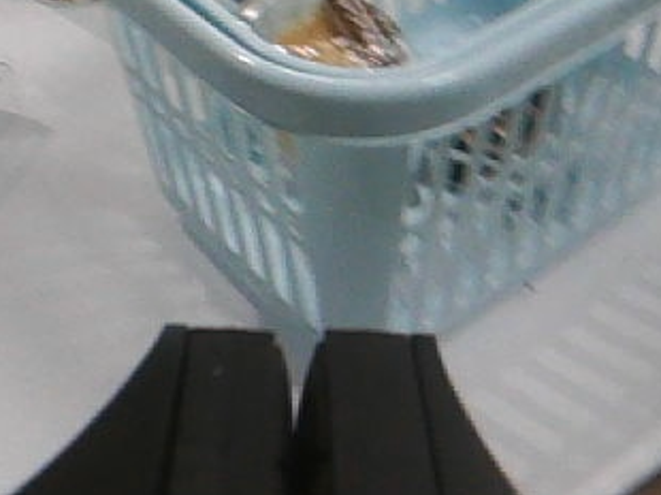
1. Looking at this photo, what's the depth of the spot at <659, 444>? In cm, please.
44.3 cm or so.
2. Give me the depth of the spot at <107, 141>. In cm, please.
I'd say 57.4 cm.
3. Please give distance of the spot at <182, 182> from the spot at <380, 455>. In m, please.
About 0.399 m apart.
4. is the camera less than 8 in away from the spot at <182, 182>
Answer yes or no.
no
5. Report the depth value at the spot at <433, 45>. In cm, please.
61.7 cm.
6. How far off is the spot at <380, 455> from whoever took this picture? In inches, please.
About 3.6 in from the camera.
